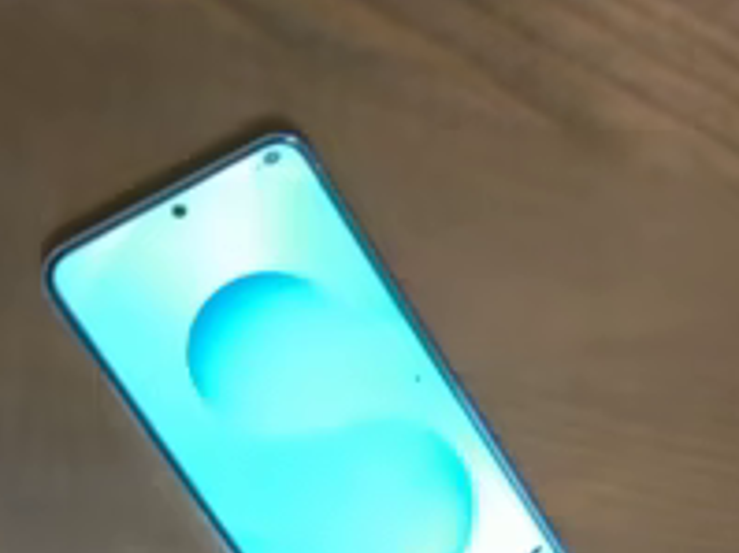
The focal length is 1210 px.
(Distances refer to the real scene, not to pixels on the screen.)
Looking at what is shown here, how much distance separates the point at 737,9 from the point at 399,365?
0.533ft

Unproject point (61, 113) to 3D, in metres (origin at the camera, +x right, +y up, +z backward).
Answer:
(-0.069, 0.038, -0.316)

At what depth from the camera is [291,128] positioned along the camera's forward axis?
1.085ft

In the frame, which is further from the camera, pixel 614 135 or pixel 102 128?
pixel 614 135

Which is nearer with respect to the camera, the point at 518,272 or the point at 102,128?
the point at 102,128

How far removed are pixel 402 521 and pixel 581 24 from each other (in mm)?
154

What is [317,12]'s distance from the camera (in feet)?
1.102

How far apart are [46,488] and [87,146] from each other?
81 millimetres

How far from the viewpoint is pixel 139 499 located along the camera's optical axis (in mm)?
312

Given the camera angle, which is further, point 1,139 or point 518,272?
point 518,272

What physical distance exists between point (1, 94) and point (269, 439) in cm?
10.0

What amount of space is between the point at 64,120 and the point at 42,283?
0.039 m

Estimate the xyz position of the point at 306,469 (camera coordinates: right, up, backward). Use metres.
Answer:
(-0.014, -0.048, -0.314)

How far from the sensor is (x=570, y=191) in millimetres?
352

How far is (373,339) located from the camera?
32.1 cm

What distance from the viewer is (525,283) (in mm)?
345

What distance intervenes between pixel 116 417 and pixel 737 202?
19.0 centimetres

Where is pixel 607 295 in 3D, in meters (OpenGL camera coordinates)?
(0.069, -0.005, -0.352)

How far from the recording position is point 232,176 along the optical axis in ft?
1.037

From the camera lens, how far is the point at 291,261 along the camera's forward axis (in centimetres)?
31.7

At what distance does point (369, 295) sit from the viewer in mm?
322
